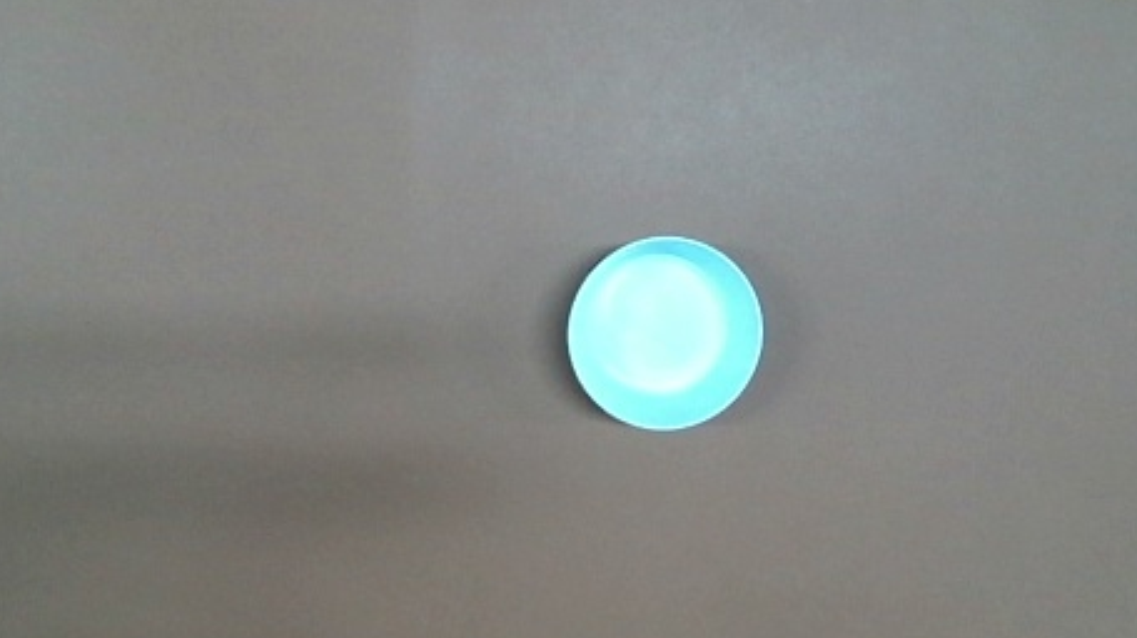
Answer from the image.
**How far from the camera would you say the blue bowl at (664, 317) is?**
Around 62.1 cm

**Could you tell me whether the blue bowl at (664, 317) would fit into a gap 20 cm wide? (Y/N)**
Y

